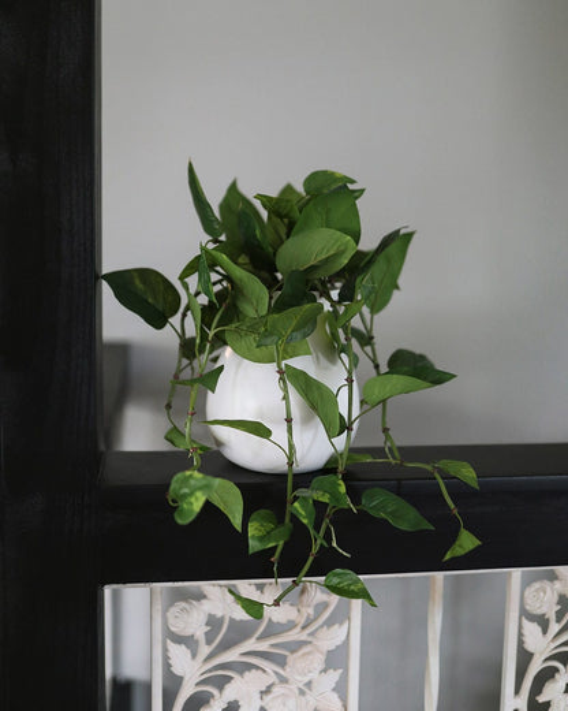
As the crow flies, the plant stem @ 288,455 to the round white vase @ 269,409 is 5 cm.
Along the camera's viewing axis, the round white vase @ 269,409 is 117 cm out.
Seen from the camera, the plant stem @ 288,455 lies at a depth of 115 cm.
